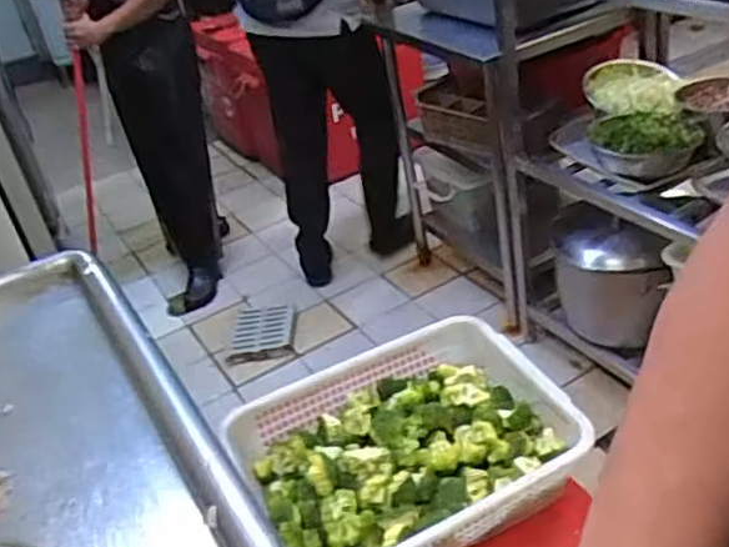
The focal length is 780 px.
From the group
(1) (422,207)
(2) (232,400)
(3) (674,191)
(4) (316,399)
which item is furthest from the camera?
(1) (422,207)

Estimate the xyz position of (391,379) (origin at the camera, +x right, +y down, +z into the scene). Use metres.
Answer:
(0.041, 0.156, 1.158)

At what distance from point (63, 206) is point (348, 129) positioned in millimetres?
967

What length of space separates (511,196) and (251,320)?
2.696 feet

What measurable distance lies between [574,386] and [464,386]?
3.047ft

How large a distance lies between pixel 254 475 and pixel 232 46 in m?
2.002

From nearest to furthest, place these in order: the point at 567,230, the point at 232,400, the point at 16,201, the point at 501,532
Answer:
the point at 501,532 → the point at 16,201 → the point at 567,230 → the point at 232,400

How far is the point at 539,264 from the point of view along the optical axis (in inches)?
83.19

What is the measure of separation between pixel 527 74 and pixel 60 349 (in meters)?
1.165

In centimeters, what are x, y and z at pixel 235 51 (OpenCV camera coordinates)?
(-44.4, -76.9, 273.3)

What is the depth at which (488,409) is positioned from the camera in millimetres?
1077

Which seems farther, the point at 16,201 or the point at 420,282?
the point at 420,282

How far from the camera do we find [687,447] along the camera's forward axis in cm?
33.9

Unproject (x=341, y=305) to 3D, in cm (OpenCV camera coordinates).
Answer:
(-6.4, 9.2, 228.3)

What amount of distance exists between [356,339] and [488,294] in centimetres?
40.1

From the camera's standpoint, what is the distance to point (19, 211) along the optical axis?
1400 millimetres

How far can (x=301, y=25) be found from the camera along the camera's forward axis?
1.924 metres

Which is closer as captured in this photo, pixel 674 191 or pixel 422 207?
pixel 674 191

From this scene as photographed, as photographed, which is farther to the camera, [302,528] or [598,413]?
[598,413]

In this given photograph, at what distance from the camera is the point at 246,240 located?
2.608 m

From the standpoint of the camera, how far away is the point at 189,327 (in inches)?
89.96

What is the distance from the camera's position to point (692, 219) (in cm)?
146.5

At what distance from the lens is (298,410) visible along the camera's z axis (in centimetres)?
111.4
